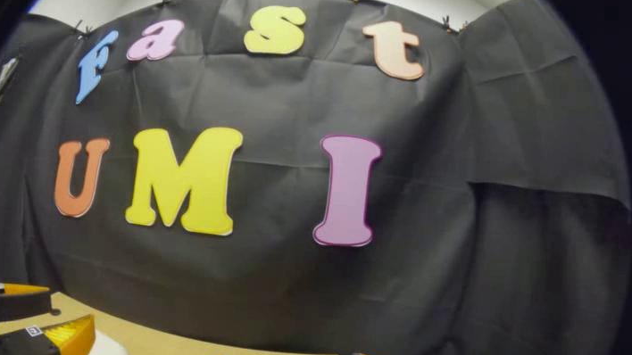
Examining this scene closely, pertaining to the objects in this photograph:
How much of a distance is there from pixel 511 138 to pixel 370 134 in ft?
1.65

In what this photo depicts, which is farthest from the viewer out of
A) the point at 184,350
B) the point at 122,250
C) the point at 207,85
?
the point at 207,85

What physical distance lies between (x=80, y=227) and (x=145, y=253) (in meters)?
0.32

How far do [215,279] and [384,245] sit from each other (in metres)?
0.50

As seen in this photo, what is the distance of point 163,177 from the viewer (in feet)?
2.38

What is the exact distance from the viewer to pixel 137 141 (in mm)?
736

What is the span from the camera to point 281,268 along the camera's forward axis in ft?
2.38

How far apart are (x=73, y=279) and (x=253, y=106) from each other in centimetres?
93.4

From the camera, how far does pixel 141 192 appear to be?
710mm

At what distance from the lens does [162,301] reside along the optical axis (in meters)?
0.67

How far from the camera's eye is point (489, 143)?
0.87 m

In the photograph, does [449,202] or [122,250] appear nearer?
[122,250]

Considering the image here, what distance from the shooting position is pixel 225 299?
69.9 centimetres

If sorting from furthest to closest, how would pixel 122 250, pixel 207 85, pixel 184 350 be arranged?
pixel 207 85
pixel 122 250
pixel 184 350

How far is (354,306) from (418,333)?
282 millimetres

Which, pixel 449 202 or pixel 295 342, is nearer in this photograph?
pixel 295 342

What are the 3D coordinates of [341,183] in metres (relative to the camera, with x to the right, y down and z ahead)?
(0.070, 0.017, 0.770)

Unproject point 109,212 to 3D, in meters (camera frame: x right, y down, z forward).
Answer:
(-0.646, 0.090, 0.708)

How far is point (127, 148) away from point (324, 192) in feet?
2.10

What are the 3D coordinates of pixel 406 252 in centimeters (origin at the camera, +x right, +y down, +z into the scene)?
(28.2, 25.0, 80.2)

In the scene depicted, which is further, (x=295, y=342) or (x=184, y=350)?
(x=295, y=342)

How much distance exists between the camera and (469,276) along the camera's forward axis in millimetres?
854

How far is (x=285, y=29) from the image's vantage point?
867mm
